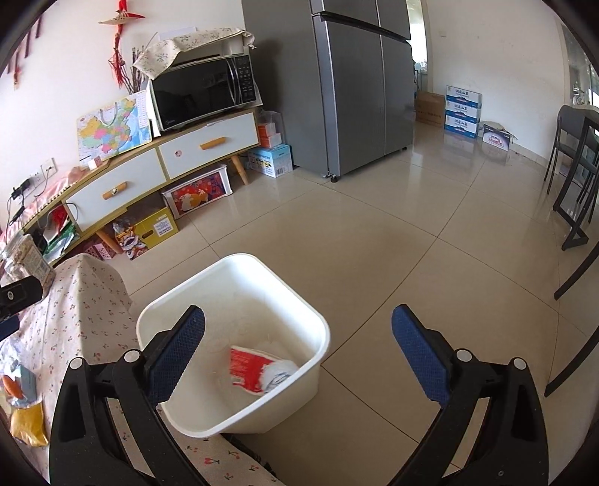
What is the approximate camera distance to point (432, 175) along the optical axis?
107.6cm

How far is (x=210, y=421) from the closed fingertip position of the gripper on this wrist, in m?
0.281

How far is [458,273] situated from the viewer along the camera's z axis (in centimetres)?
58.2

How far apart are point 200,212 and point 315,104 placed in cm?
73.0

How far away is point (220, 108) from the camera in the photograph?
0.829 m

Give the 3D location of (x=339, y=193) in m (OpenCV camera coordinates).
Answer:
(0.178, -0.223, 0.999)

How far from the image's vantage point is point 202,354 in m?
0.387

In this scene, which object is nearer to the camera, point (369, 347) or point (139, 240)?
point (369, 347)

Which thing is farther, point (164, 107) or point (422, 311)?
point (164, 107)

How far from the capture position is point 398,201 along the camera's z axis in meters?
0.909

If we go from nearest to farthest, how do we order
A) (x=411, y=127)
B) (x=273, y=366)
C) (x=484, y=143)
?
1. (x=273, y=366)
2. (x=411, y=127)
3. (x=484, y=143)

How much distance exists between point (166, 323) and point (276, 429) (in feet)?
0.977

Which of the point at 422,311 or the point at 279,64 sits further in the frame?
the point at 279,64

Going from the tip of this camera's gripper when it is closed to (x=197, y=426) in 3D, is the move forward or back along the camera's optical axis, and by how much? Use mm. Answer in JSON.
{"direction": "forward", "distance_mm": 66}

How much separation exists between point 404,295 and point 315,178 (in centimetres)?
76.9

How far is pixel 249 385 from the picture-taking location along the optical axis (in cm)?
38.4

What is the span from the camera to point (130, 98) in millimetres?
701

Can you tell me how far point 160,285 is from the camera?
693 millimetres

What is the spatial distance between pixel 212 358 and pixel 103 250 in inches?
34.76

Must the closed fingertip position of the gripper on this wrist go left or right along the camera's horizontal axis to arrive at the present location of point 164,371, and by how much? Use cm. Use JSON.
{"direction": "left", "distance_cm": 5.0}

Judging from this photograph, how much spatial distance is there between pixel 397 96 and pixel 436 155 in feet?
1.679

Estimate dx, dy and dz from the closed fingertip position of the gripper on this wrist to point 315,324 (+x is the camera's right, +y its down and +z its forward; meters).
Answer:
(0.018, 0.062, 0.142)

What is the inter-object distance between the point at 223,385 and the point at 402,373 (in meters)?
0.388

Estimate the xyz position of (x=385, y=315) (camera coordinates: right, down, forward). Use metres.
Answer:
(0.214, 0.178, 0.528)

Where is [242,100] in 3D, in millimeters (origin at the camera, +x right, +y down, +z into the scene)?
(-255, -645, 866)

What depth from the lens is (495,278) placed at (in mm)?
534

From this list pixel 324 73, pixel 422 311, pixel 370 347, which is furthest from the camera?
pixel 324 73
